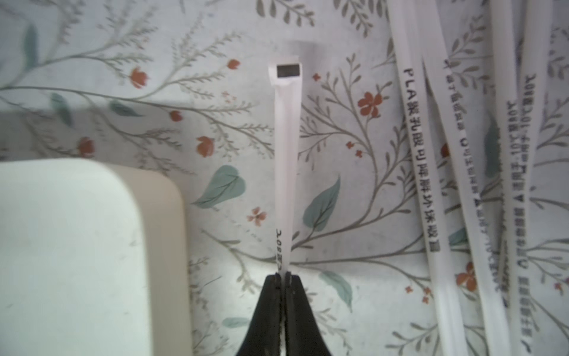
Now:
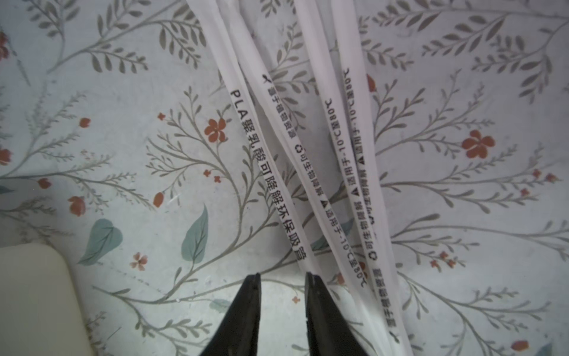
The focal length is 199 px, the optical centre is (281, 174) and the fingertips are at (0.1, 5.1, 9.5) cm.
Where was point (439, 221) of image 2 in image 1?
out of view
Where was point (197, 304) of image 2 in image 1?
[306, 271]
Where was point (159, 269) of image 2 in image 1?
[276, 228]
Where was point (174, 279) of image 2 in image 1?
[289, 242]
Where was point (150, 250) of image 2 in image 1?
[271, 208]
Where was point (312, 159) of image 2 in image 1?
[473, 156]
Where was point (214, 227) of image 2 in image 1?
[344, 200]
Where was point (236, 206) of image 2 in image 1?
[372, 184]
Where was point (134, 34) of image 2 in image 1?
out of view
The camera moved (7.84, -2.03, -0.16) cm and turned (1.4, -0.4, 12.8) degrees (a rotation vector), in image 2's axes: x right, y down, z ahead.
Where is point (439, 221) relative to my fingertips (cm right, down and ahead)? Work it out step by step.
Match in image 1: out of view, so can't triangulate
Estimated depth ≈ 10.6 cm
Right of the camera ≈ 8.4 cm
Down from the camera ≈ 2.3 cm
Offset = (right, down, depth) - fingertips = (8.4, 2.3, 10.6) - (0.1, 5.1, 9.5) = (8.3, -2.8, 1.1) cm
Between the fingers? no
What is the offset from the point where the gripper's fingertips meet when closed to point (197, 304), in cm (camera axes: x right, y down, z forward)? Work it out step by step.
Match in image 1: (306, 271)
Lens distortion: small
Corrected for the turn = (306, 271) rotated by (-1.4, 0.4, -12.8) degrees = (329, 269)
Disparity in x = 329 - 197 = 132 px
Pixels from centre = 329 - 281 = 48 px
Depth = (focal length × move right - pixels from centre × move ahead) / disparity = (199 × 7.84 - 48 × (-0.16)) / 132 = (1560.16 - (-7.68)) / 132 = 1567.84 / 132 = 11.9 cm
Right of the camera ≈ -5.1 cm
Down from the camera ≈ 7.3 cm
Offset = (right, down, depth) - fingertips = (-5.1, 7.3, 11.9) - (0.1, 5.1, 9.5) = (-5.2, 2.2, 2.4) cm
Between the fingers? no
